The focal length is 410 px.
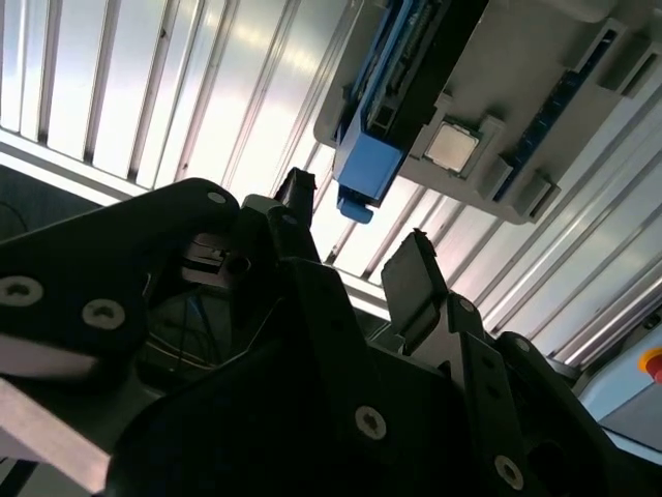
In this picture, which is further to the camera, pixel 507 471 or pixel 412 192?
pixel 412 192

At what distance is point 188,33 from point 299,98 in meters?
0.10

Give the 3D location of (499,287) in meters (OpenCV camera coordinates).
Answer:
(0.173, 0.041, 0.417)

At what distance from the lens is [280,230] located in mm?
106

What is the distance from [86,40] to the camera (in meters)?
0.31

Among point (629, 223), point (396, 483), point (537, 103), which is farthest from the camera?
point (629, 223)

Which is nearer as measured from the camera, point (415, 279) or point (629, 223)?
point (415, 279)

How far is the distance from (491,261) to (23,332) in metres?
0.40

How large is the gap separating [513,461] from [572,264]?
0.39 metres

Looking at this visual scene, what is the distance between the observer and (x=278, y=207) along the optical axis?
115 millimetres

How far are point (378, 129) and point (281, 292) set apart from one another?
11.6 cm

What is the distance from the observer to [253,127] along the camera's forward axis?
34.4cm

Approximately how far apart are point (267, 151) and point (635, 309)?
0.41 m

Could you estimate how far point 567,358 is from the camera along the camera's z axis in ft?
1.53

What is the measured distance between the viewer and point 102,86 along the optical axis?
33.2 centimetres

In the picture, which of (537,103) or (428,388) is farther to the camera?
(537,103)

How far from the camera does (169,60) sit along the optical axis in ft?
1.05

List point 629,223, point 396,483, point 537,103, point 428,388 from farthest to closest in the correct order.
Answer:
point 629,223, point 537,103, point 428,388, point 396,483

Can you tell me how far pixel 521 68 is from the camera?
0.990ft

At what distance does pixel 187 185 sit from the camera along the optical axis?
0.337ft

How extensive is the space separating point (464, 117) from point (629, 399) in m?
0.36

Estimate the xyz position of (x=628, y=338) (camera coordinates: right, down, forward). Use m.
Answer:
(0.314, 0.096, 0.425)

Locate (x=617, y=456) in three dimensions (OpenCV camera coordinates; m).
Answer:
(0.062, 0.045, 0.087)
